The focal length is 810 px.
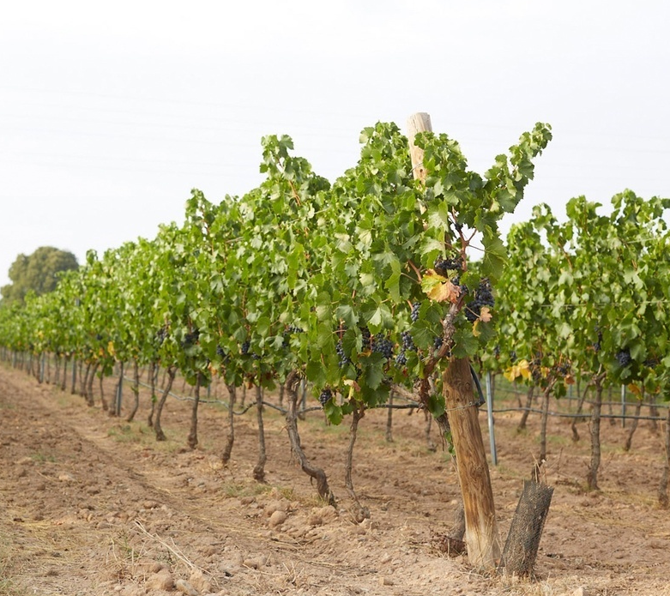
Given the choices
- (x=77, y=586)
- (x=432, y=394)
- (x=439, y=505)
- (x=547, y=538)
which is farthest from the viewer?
(x=439, y=505)

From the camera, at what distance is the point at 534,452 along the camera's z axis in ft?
45.3

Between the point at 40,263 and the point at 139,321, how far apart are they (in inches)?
2476

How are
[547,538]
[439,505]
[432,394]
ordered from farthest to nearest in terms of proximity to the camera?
[439,505], [547,538], [432,394]

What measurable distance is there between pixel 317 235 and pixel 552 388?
5.76 metres

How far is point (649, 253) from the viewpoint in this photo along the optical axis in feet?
30.6

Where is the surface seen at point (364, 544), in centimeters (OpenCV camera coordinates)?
(22, 183, 601)

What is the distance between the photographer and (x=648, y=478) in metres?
11.5

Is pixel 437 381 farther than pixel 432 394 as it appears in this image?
Yes

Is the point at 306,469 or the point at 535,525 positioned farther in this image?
the point at 306,469

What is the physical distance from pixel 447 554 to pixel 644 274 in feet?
15.4

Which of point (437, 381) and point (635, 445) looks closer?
point (437, 381)

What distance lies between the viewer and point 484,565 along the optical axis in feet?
17.2

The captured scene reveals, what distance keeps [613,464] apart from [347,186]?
26.7ft

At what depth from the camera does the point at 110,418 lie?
16.9m

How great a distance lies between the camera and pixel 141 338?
45.6 feet

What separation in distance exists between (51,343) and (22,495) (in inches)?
718

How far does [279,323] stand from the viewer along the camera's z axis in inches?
336

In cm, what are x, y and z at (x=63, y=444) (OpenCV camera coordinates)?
(-390, 211, 1165)

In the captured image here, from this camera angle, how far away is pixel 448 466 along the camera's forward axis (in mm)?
11634

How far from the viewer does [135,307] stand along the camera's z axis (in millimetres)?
13847

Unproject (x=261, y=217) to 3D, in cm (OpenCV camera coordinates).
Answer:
(-80, -88, 881)

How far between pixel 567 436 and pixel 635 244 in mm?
7836
